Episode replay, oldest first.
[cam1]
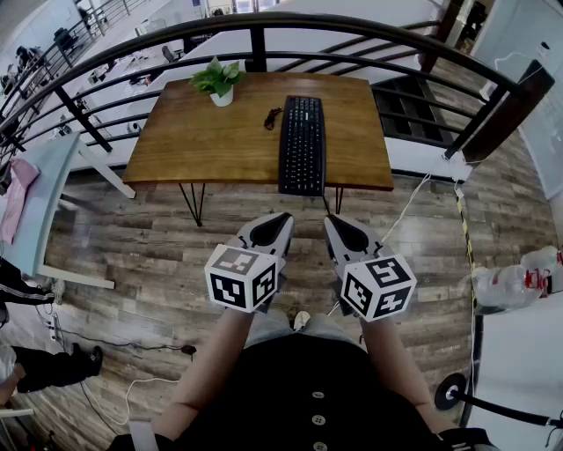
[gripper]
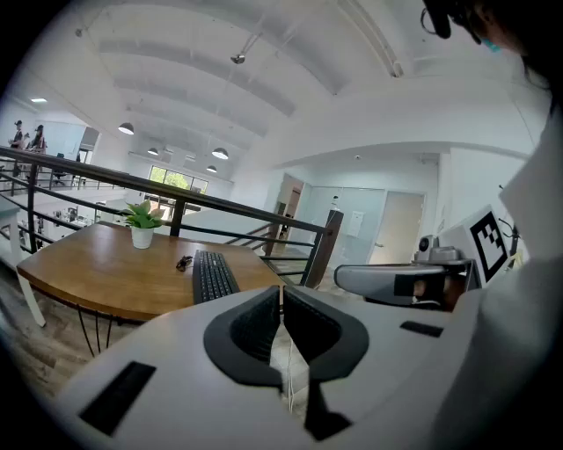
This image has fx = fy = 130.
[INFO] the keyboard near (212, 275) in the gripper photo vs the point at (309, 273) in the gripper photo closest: the keyboard near (212, 275) in the gripper photo
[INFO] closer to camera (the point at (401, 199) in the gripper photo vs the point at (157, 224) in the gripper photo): the point at (157, 224) in the gripper photo
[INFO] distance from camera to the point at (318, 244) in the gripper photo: 1.60 m
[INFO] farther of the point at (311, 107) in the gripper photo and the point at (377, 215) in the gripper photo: the point at (377, 215) in the gripper photo
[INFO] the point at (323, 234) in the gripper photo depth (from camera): 1.66 m
